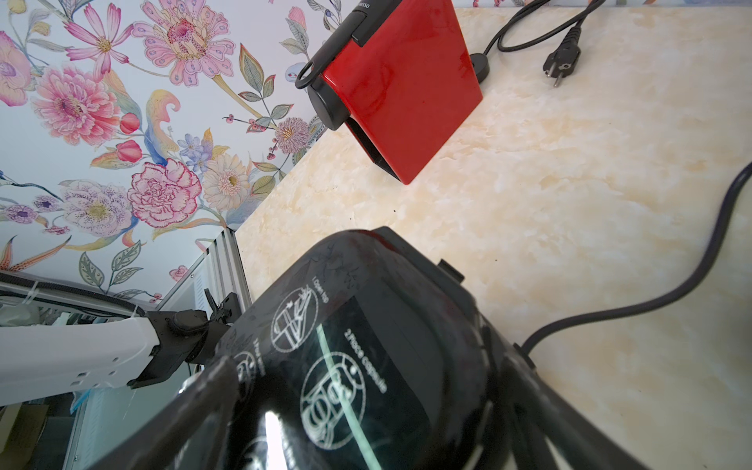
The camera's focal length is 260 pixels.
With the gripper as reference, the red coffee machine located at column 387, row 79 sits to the right.
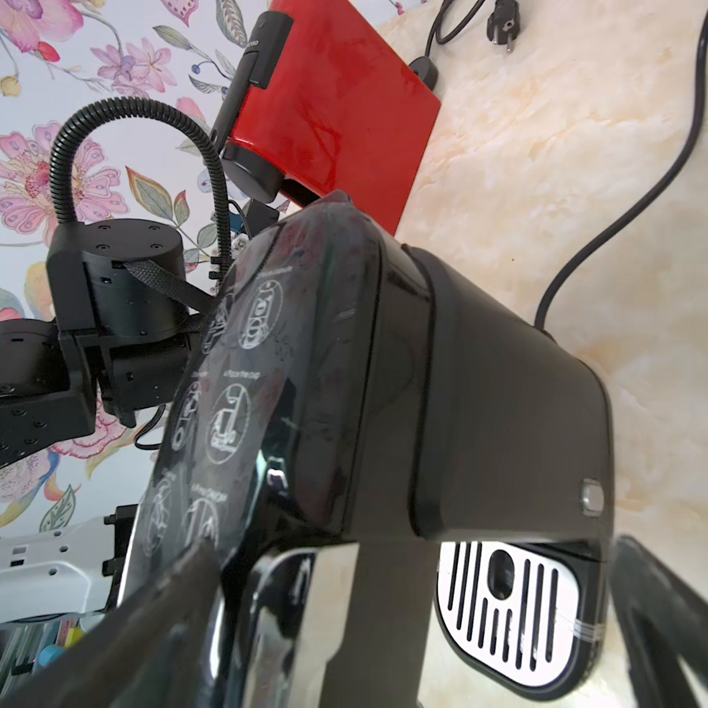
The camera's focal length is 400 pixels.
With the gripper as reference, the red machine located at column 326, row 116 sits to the left.
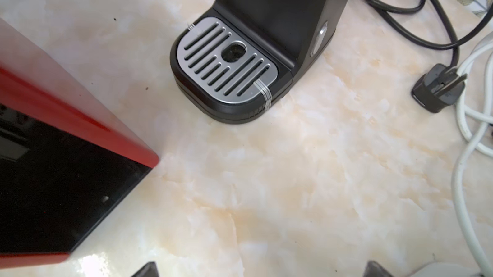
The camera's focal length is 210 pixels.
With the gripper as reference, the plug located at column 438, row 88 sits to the right.
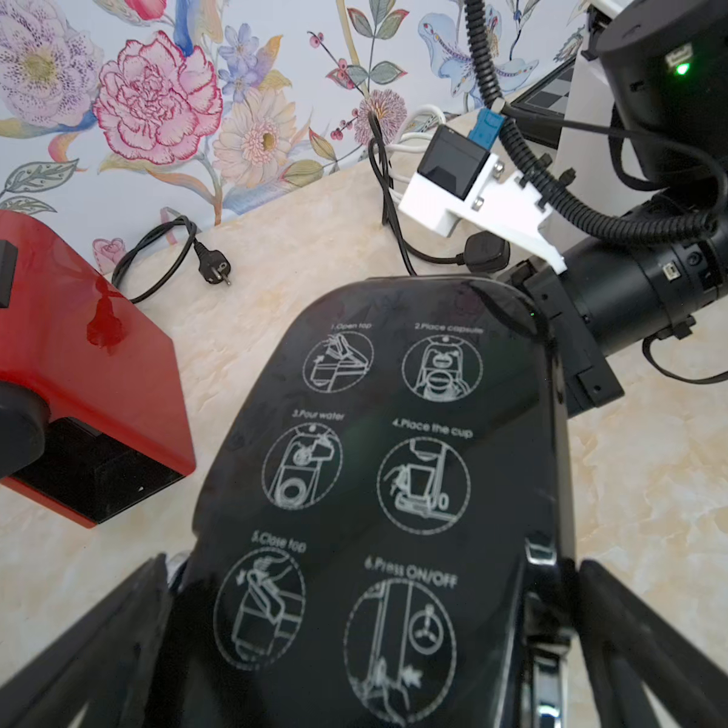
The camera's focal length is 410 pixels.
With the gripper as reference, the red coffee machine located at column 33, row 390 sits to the left.
